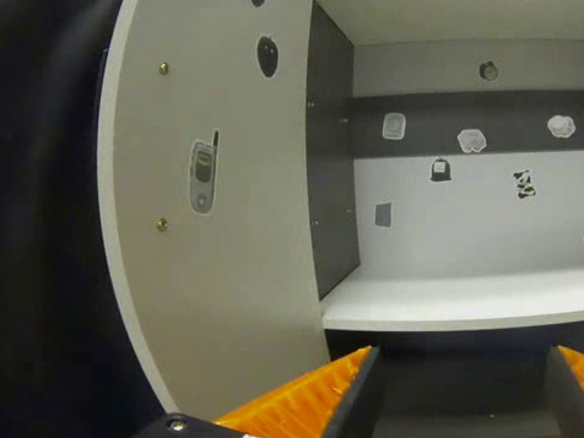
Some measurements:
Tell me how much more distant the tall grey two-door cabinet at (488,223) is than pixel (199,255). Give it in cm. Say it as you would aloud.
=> thirty-five centimetres
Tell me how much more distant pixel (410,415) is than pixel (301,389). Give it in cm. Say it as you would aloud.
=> thirty-five centimetres
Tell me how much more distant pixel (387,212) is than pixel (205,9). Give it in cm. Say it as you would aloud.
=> forty-four centimetres
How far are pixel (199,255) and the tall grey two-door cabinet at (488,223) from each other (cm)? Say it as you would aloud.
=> fifty-two centimetres
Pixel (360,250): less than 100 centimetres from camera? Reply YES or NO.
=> YES
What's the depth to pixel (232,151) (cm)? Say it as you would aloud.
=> twenty-nine centimetres
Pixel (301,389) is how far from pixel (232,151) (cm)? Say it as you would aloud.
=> twenty centimetres
